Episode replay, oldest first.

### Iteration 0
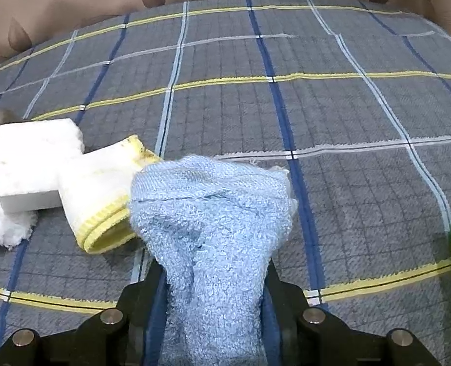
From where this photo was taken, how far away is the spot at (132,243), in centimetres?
Roughly 18.6 cm.


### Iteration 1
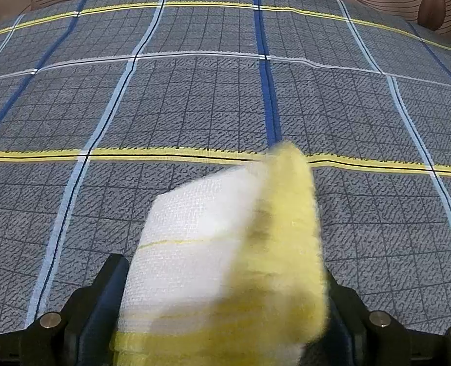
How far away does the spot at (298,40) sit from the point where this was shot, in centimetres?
Roughly 24.4 cm.

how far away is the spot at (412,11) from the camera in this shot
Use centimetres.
Roughly 30.7 cm.

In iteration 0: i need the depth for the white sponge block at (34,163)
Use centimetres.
Roughly 18.7 cm.

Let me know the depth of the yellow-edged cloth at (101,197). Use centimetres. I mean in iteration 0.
Roughly 16.2 cm.

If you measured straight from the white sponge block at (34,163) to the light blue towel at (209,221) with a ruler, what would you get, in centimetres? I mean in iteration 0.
Roughly 15.8 cm.

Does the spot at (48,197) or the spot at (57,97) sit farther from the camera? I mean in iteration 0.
The spot at (57,97).

